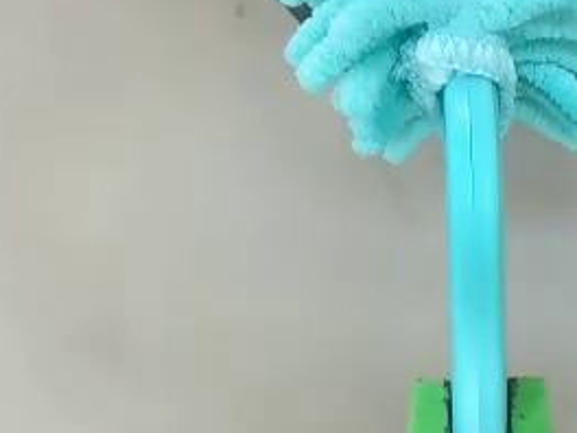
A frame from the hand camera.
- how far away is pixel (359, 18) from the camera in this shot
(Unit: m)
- around 0.135 m
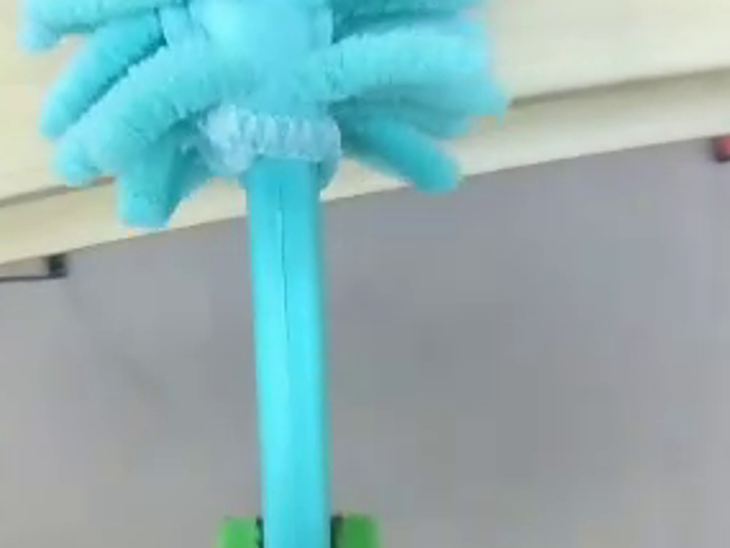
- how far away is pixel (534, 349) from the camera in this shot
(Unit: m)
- around 0.508 m
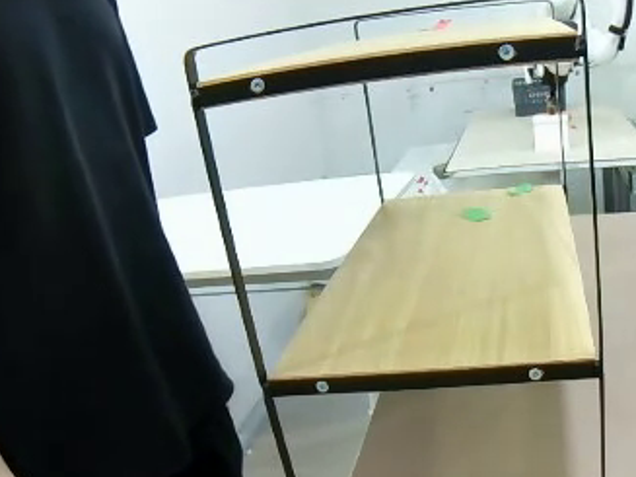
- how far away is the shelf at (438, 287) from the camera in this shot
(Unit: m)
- around 0.511 m
